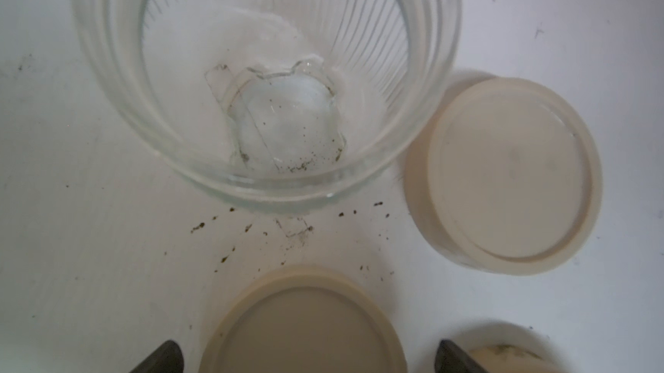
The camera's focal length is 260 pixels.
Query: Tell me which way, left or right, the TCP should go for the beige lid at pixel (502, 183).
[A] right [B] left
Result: A
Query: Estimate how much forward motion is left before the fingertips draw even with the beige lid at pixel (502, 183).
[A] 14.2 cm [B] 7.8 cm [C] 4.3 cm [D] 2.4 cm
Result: C
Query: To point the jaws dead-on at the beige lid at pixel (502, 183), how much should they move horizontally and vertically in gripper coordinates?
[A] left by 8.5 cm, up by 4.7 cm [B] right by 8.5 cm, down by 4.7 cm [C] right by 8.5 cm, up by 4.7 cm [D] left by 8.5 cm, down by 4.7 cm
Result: C
